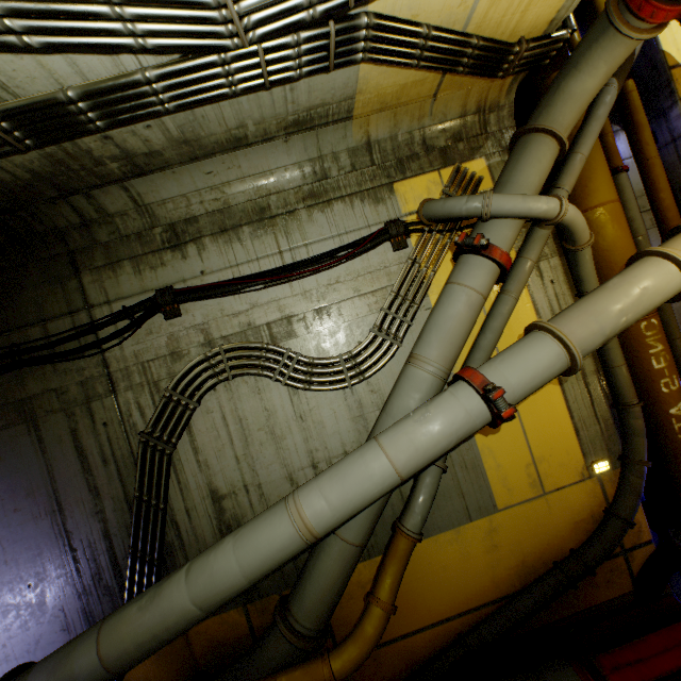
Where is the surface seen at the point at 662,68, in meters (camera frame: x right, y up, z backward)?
(4.58, 3.87, -4.85)

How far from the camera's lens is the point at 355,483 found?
3113mm

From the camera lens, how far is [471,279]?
375 centimetres

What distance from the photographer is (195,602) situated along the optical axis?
2.98 metres

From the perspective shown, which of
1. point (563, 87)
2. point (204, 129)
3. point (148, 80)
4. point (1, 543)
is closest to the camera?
point (148, 80)

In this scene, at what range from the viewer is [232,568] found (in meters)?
3.02

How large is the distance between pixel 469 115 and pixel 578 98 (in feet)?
3.97

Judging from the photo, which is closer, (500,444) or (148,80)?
(148,80)

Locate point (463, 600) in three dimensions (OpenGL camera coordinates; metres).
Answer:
(1.57, -3.31, -4.34)

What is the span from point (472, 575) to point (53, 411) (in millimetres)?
5603

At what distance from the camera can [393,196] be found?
4.48m

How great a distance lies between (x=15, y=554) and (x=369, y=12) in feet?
22.1

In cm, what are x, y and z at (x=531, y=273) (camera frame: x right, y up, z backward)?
(256, 89, -456)

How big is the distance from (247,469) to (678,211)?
23.8 ft

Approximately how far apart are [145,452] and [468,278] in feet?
14.2

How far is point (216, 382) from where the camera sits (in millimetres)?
4180

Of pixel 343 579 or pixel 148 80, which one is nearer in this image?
pixel 148 80

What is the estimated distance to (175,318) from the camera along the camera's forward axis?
426 cm

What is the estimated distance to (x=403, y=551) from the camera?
3.58 m

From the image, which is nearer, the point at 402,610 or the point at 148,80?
the point at 148,80

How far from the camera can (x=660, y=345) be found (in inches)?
171

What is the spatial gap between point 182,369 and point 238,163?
261 cm

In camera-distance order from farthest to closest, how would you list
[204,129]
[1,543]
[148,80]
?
[1,543] → [204,129] → [148,80]
